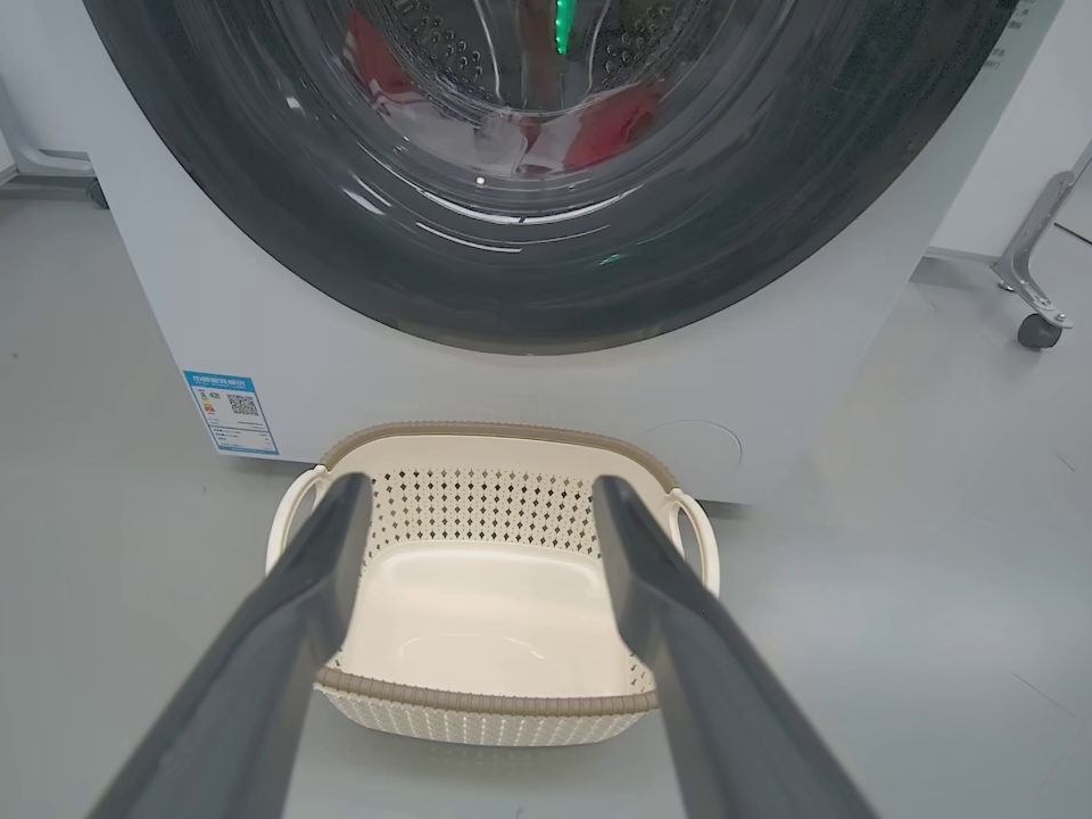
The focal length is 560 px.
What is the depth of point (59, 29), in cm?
29.2
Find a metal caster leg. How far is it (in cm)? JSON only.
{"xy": [1016, 280], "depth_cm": 84.0}
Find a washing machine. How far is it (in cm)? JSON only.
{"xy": [515, 212], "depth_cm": 34.6}
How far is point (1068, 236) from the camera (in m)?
1.08
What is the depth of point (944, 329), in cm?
80.9
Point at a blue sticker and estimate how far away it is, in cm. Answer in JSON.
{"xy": [232, 411], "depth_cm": 49.5}
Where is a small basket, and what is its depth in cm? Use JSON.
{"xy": [485, 661], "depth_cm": 42.3}
